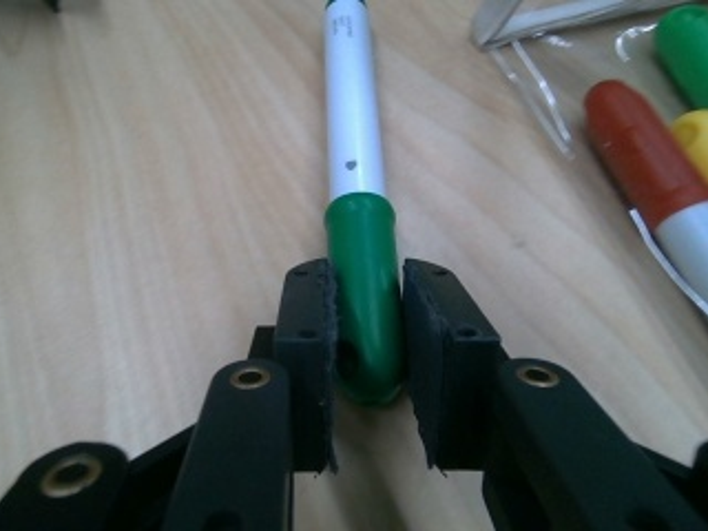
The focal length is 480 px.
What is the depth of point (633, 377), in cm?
10.9
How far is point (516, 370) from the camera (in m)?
0.067
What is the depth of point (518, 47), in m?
0.164
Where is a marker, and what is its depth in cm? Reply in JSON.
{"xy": [352, 142], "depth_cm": 12.9}
